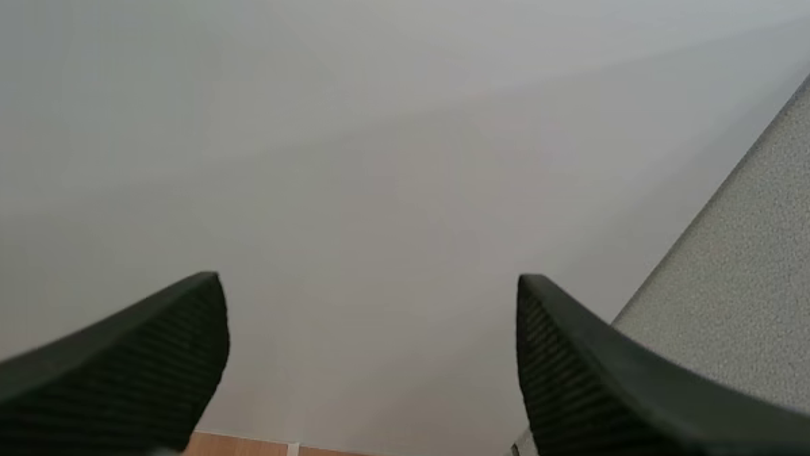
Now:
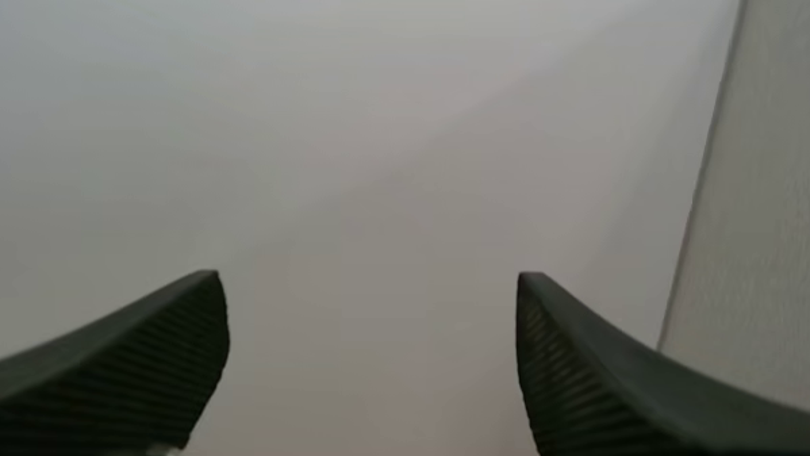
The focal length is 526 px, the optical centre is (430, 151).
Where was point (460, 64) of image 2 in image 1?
[489, 43]
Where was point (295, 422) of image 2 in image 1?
hidden
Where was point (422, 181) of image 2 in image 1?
[401, 157]
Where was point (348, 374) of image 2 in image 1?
[260, 322]
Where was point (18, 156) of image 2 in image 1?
out of view
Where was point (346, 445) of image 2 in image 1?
[239, 385]
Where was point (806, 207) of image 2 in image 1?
[787, 315]
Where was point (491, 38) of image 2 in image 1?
[536, 25]
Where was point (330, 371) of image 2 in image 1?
[241, 316]
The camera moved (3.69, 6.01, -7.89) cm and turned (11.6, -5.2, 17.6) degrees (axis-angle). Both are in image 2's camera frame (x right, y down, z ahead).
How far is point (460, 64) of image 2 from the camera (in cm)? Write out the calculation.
Match in image 1: (489, 43)
Lens distortion: small
Corrected for the turn = (489, 43) rotated by (-11.6, 5.2, -17.6) degrees = (516, 129)
Disparity in y = 129 - 64 = 65 px
Pixels from centre = 129 - 151 = -22 px
Depth = (focal length * move down - pixels from centre * move ahead) / disparity = (526 * 6.01 - (-22) * (-7.89)) / 65 = (3161.26 - 173.58) / 65 = 2987.68 / 65 = 46.0 cm
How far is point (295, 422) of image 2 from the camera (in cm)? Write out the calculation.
Match in image 1: hidden, so can't triangulate
Estimated depth ≈ 52.3 cm
